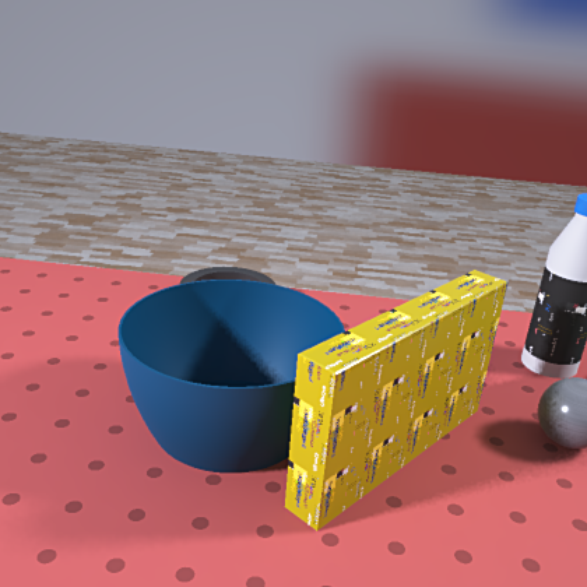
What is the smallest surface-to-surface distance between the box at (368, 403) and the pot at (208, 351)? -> Around 13 millimeters
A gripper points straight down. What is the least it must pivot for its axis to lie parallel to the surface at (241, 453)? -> Around 20 degrees
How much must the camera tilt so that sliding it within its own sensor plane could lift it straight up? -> Around 25 degrees
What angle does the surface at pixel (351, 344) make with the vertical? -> Around 90 degrees
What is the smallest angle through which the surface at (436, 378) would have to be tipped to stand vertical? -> Around 0 degrees
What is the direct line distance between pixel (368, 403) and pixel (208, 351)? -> Around 202 millimeters
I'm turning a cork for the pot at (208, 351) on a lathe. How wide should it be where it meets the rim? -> Around 165 millimeters
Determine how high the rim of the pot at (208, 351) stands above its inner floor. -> Around 87 millimeters
